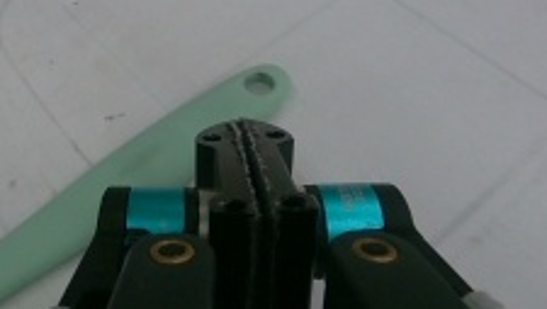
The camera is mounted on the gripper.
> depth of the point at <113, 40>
About 143 mm.
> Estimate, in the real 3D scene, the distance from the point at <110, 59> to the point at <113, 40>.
About 7 mm.
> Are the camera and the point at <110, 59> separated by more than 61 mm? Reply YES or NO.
YES.
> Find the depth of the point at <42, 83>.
About 134 mm.
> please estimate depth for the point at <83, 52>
About 140 mm.
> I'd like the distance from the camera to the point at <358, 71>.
About 141 mm.
